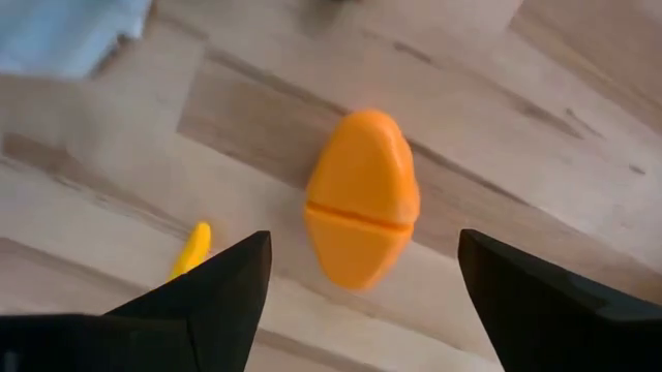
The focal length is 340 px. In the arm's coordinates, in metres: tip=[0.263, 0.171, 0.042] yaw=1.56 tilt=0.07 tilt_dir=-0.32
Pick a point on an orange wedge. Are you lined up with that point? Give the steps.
Orange wedge: at (361, 202)
Going straight down, the gripper lands at: (367, 219)
Gap right in the picture ≈ -0.002 m
Gap up in the picture ≈ 0.006 m
Picture right, in the arm's axes = (cos(yaw), sin(yaw)) = (cos(1.56), sin(1.56)) = (0.011, 1.000)
Picture up, in the arm's axes = (-sin(yaw), cos(yaw)) = (-1.000, 0.011)
Move = gap right × picture right + gap up × picture up = -0.002 × (0.011, 1.000) + 0.006 × (-1.000, 0.011) = (-0.006, -0.002) m
New position = tip + move = (0.263, 0.171) + (-0.006, -0.002) = (0.257, 0.169) m
Length of the move = √((-0.006)² + (-0.002)²) = 0.006 m
Lined up (within 0.02 m)? 0.006 < 0.02, so yes
